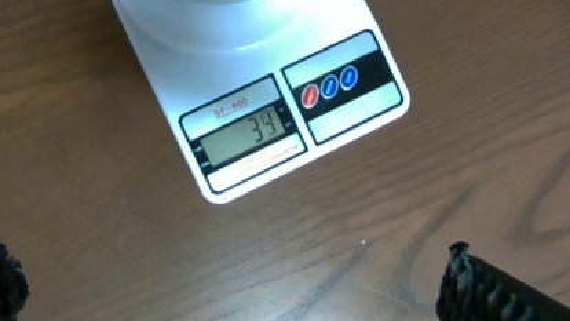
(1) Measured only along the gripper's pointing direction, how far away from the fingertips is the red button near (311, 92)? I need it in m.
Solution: Around 0.200 meters
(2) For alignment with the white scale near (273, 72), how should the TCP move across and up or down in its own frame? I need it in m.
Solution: Right 0.025 meters; down 0.027 meters
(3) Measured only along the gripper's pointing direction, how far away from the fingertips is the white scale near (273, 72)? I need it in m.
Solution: Around 0.204 meters
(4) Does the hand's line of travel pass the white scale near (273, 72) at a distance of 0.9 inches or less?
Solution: No
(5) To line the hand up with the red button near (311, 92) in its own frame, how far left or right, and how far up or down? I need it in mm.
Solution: Right 50 millimeters; down 40 millimeters
